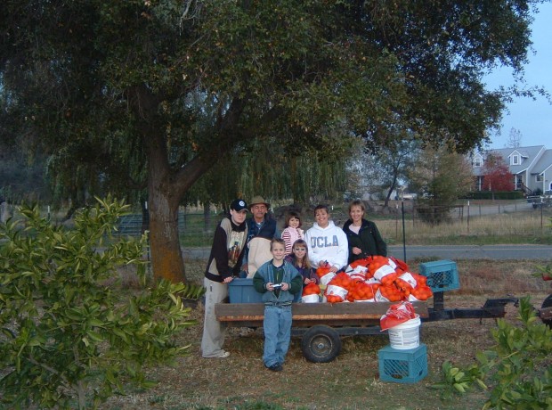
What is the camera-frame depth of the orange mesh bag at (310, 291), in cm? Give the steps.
Opposite edges: (311, 281), (311, 303)
Real size across the line of sight ≈ 25.3 cm
Size in the image = 303 - 281 = 22 px
Focal length ≈ 690 px
Depth = focal length * real size / size in the image = 690 * 25.3 / 22 = 793.5 cm
